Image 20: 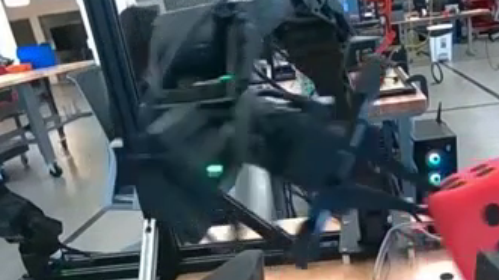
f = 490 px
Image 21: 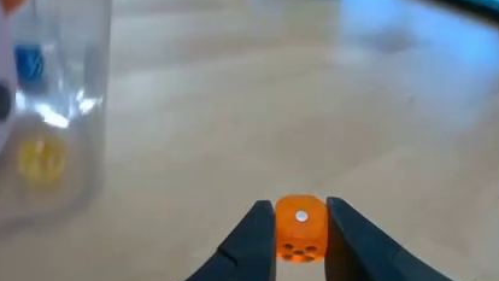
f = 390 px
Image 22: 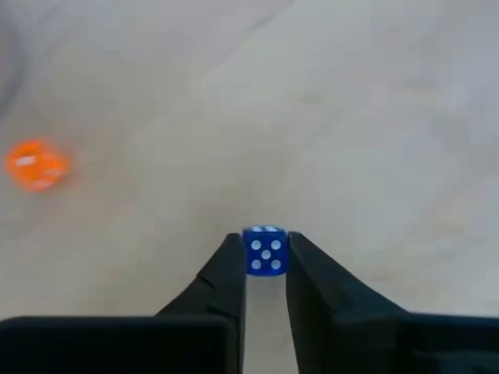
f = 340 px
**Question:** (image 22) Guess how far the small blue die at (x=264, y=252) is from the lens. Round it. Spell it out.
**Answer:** eleven centimetres

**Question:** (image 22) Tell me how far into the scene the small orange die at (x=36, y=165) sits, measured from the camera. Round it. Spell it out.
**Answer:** eleven centimetres

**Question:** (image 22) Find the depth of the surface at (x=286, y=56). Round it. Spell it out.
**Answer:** fourteen centimetres

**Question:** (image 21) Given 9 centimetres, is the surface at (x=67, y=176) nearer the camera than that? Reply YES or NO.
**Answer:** NO

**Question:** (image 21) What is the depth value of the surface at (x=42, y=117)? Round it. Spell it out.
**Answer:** twenty centimetres

